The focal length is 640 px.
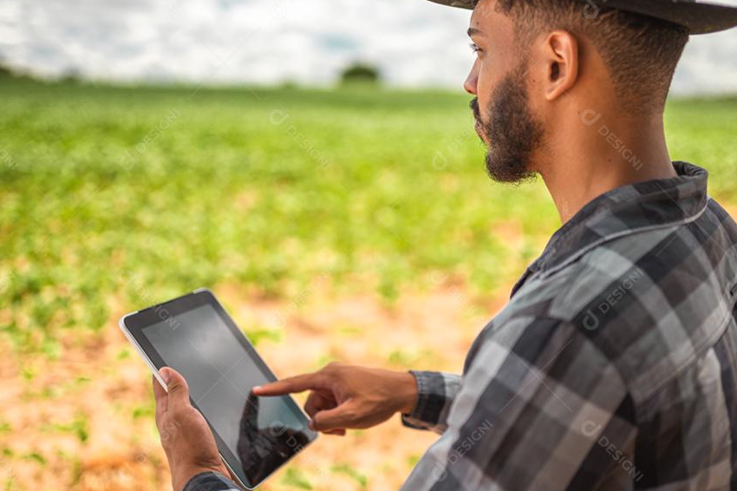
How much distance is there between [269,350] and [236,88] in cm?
5141

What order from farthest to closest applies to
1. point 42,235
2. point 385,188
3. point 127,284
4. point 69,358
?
point 385,188
point 42,235
point 127,284
point 69,358

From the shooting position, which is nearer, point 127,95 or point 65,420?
point 65,420

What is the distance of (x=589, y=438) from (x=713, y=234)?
0.58 meters

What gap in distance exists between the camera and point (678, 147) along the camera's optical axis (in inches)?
653

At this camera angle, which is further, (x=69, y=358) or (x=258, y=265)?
(x=258, y=265)

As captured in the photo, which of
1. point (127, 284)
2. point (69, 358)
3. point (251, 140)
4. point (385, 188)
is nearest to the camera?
point (69, 358)

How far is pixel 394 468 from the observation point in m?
3.76

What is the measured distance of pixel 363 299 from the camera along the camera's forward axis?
6.13 meters

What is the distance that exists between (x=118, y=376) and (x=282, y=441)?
9.19ft

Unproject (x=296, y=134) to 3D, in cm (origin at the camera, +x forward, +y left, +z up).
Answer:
(1653, 188, 290)

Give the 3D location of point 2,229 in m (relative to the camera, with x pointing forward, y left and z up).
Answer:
(7.35, 4.16, 0.19)

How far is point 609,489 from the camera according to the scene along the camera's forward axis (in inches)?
45.6

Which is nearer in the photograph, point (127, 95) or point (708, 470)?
point (708, 470)

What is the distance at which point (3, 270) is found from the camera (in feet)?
19.8

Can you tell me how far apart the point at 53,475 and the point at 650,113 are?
11.1 ft

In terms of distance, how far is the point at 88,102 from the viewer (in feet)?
91.7

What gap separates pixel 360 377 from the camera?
6.64ft

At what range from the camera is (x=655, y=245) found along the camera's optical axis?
123 cm

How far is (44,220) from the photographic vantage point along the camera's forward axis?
7.58m

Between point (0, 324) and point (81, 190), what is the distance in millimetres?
4973

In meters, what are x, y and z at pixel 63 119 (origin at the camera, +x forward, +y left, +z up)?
(18.46, 8.78, 3.64)

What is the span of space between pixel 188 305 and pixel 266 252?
5.07 m
